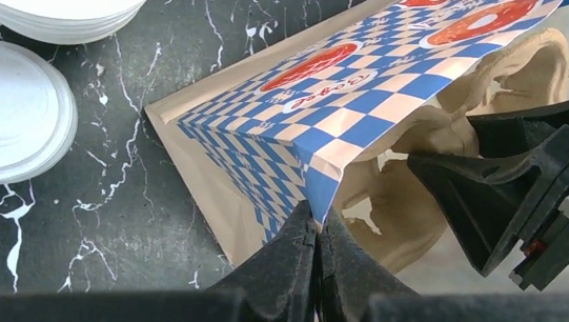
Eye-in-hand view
From where the camera stands, is the spot at pixel column 150, row 41 or the spot at pixel column 415, row 93 closer?
the spot at pixel column 415, row 93
For this image, determine the depth of the spot at pixel column 77, row 61. Round it.
34cm
Check: the spot at pixel column 159, row 147 nearer than 79cm to camera? (yes/no)
yes
Which one is closer up, the spot at pixel column 25, row 268 or the spot at pixel column 319, row 7?
the spot at pixel column 25, row 268
